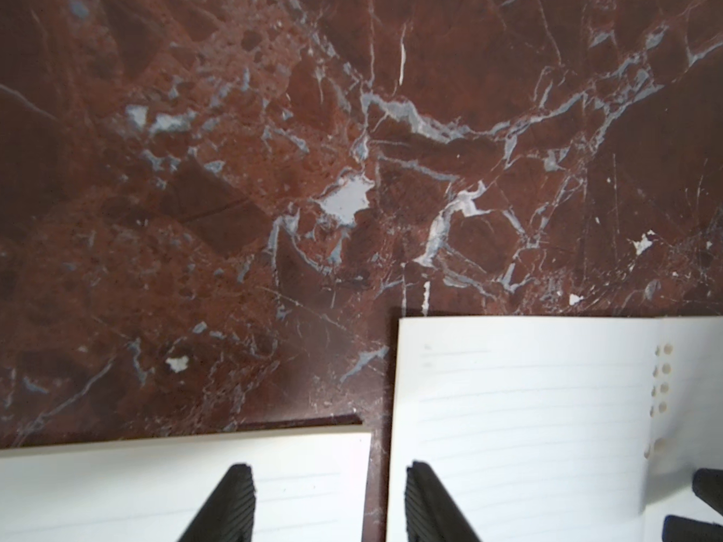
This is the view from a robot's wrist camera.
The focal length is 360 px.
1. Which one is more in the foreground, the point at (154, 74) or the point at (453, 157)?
the point at (154, 74)
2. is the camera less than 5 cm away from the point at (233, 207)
nope
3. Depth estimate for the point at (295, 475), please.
12.5 cm
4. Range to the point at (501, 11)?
15.3 cm
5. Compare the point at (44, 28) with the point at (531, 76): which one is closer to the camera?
the point at (44, 28)
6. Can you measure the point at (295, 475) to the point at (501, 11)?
18.6 cm
